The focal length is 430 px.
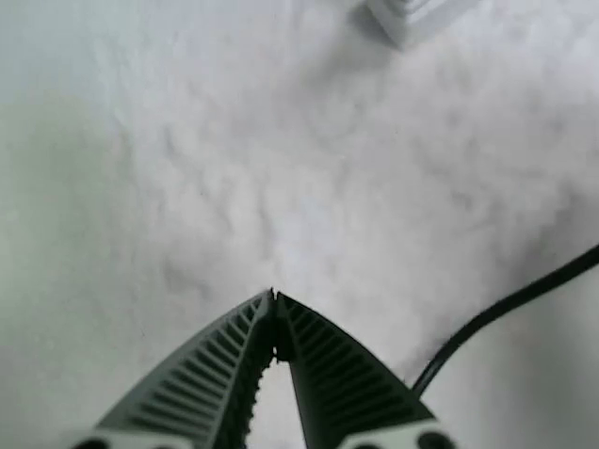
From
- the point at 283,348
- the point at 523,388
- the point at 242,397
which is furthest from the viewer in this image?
the point at 523,388

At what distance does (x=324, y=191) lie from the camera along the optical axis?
15.7cm

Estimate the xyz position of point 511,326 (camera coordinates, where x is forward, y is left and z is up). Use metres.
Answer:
(0.151, -0.073, -0.035)

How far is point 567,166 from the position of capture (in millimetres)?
150

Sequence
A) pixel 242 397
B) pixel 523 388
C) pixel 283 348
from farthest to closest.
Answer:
pixel 523 388, pixel 283 348, pixel 242 397

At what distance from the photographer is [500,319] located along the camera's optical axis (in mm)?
151

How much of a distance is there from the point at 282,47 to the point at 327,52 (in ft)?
0.06

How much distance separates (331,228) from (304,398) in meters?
0.08

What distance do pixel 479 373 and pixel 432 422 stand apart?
0.08 m

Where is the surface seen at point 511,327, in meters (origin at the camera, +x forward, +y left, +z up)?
(0.151, -0.073, -0.035)

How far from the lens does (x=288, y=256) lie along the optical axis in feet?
0.52

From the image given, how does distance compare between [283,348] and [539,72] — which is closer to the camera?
[283,348]

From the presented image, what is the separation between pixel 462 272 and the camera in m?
0.15

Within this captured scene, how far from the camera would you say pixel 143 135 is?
164mm

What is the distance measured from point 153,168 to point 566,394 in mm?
168

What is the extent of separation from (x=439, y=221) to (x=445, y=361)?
49 mm

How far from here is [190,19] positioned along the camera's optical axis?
0.16m

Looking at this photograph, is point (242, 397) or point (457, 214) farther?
point (457, 214)

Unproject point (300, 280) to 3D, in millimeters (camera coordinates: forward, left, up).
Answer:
(158, -1, -21)

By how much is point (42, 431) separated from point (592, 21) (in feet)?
0.83

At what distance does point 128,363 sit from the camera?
0.16 meters

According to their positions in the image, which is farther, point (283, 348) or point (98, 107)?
point (98, 107)

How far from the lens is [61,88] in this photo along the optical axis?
0.550ft
